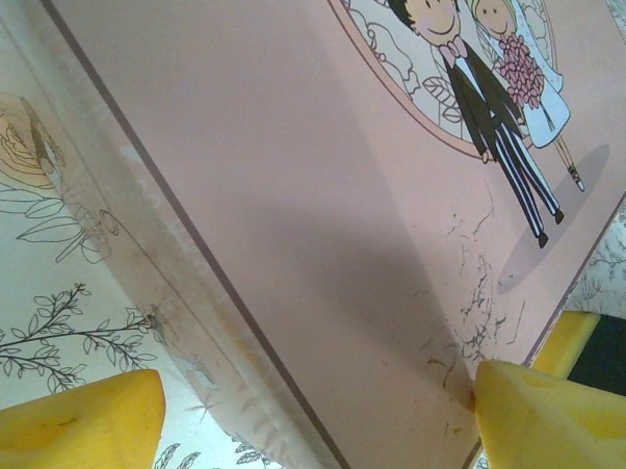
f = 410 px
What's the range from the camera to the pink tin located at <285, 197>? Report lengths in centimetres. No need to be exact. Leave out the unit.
8
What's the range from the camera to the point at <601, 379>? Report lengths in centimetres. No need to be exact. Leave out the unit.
14
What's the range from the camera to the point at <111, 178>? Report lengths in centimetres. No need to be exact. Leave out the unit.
7
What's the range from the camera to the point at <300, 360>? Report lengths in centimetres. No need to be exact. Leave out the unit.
7
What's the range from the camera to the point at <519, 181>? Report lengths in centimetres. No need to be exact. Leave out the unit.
12
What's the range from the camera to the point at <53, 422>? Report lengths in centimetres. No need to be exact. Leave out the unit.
7
